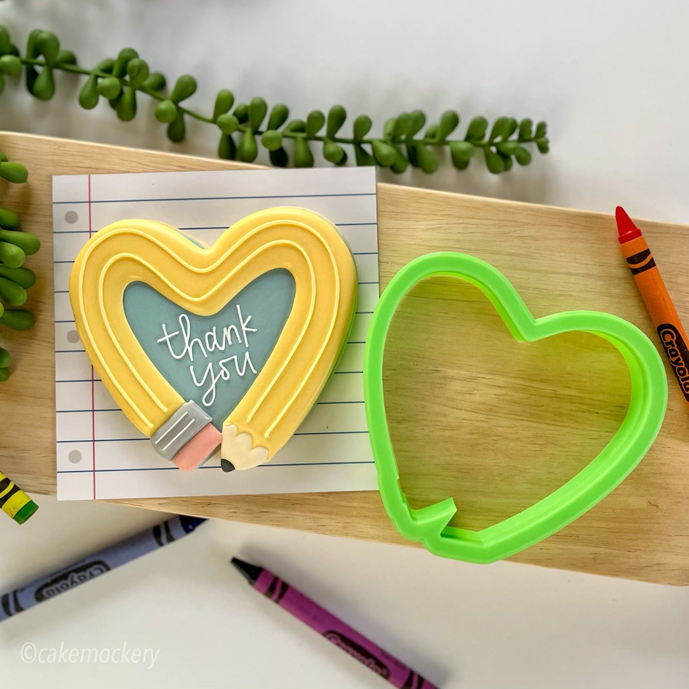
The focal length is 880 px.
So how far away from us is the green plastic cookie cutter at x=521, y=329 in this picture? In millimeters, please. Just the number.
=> 238
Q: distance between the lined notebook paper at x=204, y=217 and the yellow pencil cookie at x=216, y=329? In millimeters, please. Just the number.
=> 34
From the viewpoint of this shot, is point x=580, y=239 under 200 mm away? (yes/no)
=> No.
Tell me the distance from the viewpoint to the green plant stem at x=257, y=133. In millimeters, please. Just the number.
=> 261
